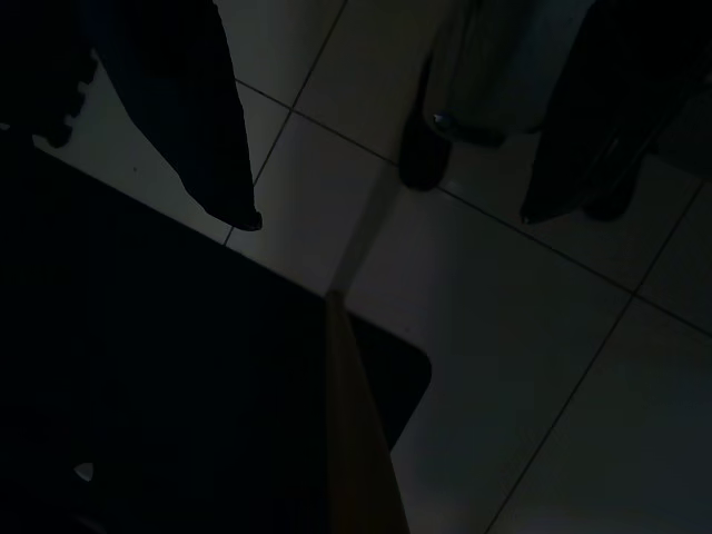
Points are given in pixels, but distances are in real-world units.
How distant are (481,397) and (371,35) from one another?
0.570 m

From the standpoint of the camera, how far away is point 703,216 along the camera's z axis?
24.40 inches

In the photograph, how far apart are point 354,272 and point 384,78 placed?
0.943 feet

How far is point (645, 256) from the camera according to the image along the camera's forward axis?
63.5 cm

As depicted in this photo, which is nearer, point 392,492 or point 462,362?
point 392,492

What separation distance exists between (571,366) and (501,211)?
262 mm

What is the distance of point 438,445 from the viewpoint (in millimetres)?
705

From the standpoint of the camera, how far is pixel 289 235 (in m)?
0.678

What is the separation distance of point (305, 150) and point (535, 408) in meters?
0.535

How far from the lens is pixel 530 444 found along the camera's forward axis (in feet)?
2.282

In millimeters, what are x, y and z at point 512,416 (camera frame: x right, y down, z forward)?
(248, 226, 691)

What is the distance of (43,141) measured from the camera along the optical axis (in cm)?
69.0

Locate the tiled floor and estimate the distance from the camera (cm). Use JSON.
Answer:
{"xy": [535, 366], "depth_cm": 67.5}

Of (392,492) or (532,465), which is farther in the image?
(532,465)

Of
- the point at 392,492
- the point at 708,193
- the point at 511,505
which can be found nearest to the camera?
the point at 392,492

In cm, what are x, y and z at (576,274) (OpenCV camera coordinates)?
(32.9, 0.1, 64.9)

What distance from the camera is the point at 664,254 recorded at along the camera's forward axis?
632 millimetres

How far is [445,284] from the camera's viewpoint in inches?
26.27
